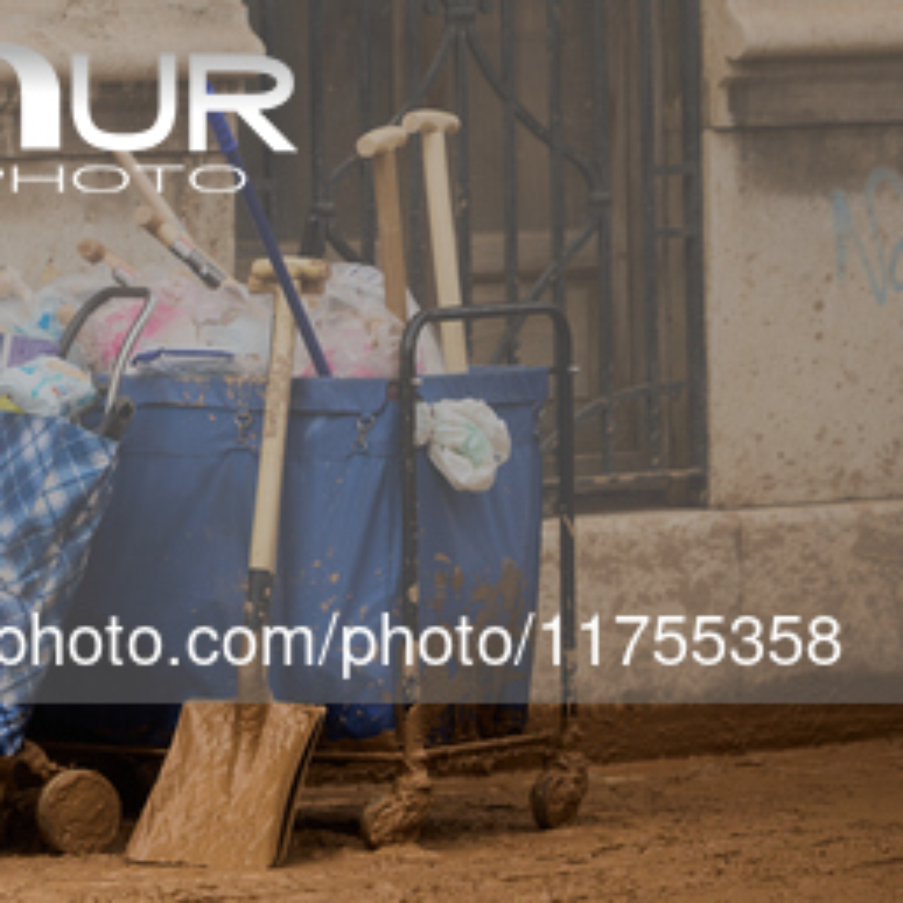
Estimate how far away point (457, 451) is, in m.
11.250
